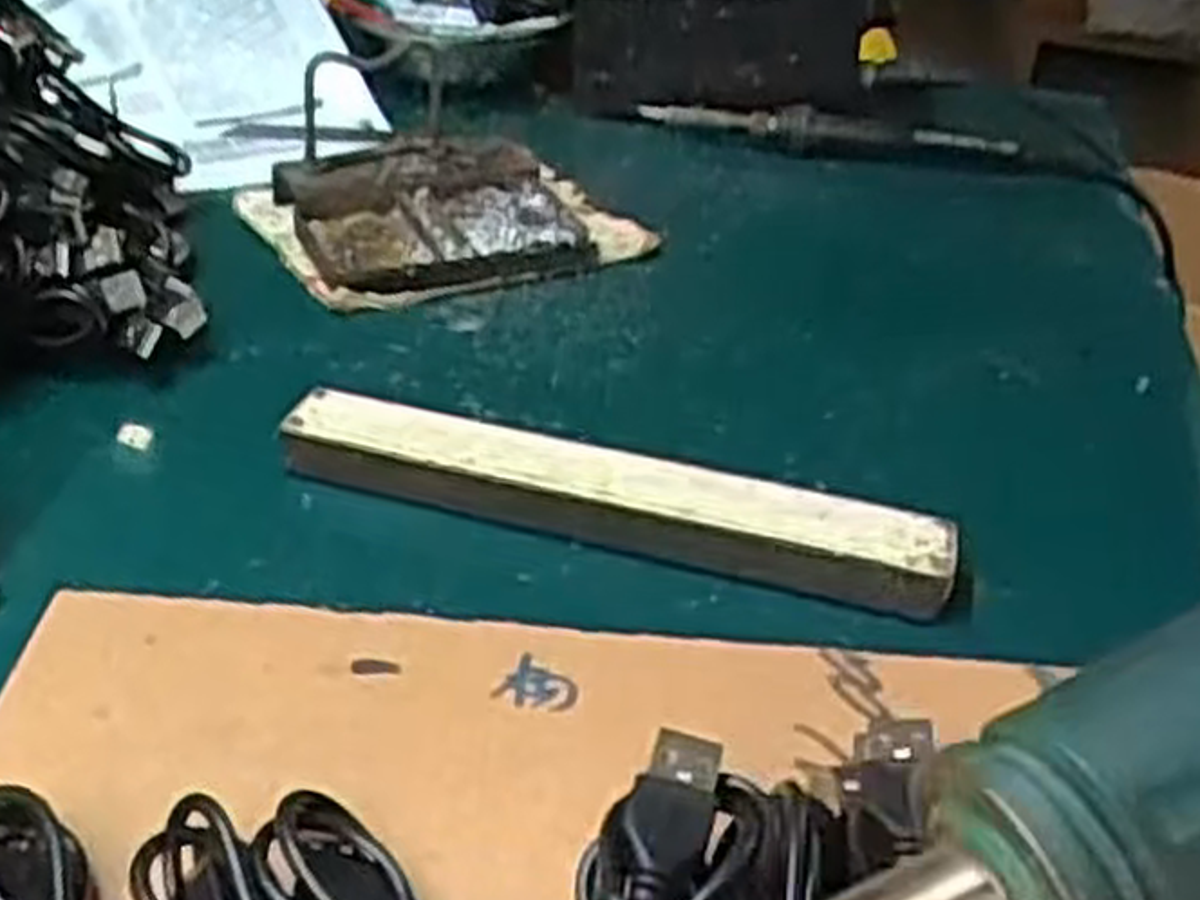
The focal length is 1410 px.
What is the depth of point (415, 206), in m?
0.572
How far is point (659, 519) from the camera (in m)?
0.407
